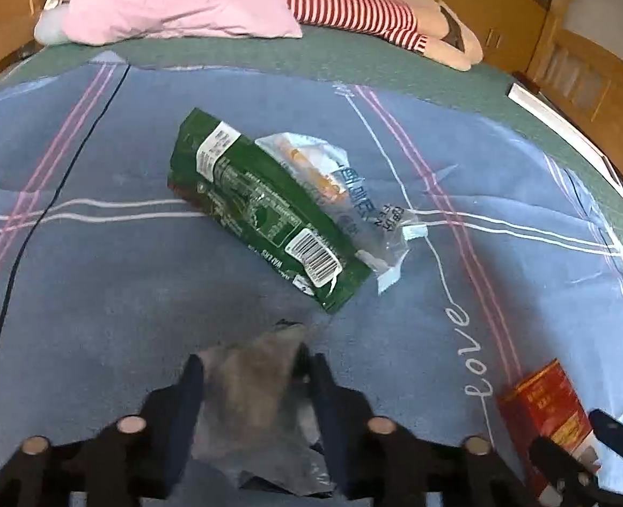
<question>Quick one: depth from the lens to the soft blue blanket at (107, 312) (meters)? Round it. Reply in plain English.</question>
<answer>From the viewpoint of this photo, the soft blue blanket at (107, 312) is 0.15m away.</answer>
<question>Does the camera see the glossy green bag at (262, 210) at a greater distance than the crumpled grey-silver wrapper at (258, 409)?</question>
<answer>yep</answer>
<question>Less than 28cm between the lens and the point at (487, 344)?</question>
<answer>yep</answer>
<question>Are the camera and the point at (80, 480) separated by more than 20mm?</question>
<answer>yep</answer>
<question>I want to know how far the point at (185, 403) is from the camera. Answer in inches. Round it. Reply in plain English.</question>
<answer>The depth of the point at (185, 403) is 3in.</answer>
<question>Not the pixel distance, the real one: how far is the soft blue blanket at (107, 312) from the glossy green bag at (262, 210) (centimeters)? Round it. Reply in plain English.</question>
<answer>distance from the soft blue blanket at (107, 312) to the glossy green bag at (262, 210) is roughly 10cm</answer>
